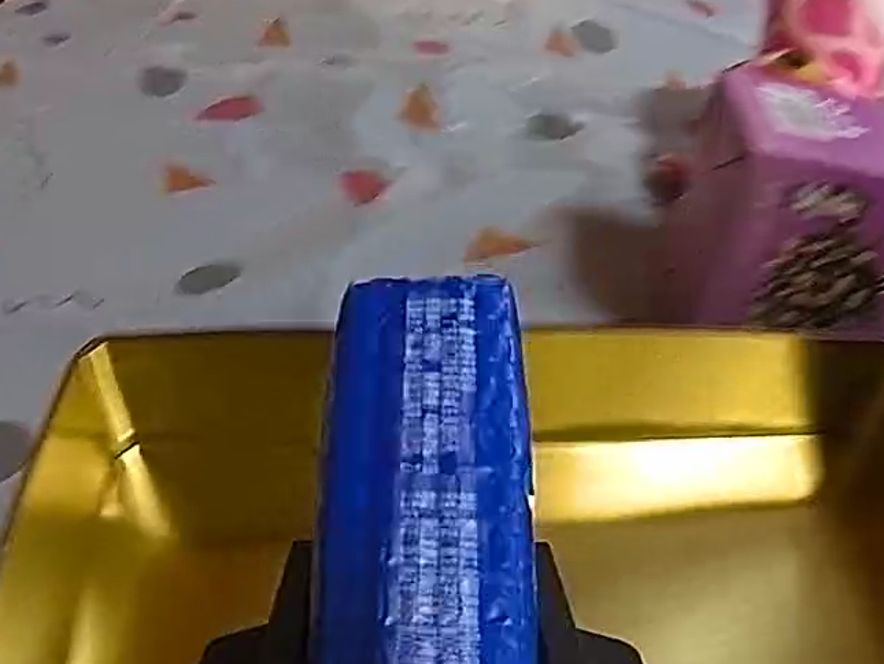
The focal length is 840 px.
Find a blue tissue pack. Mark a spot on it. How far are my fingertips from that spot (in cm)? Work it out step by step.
Where the fingertips would meet: at (412, 560), depth ≈ 13.1 cm
Blue tissue pack: at (425, 541), depth ≈ 9.2 cm
Forward = object depth − fingertip depth = 9.2 − 13.1 = -3.9 cm
Right of the fingertips ≈ 0.2 cm
Down from the fingertips ≈ -1.3 cm
Straight-line distance = √(forward² + right² + down²) = √((-3.9)² + 0.2² + (-1.3)²) = 4.1 cm
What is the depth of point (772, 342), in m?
0.255
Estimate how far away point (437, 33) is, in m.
0.522
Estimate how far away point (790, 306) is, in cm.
28.1
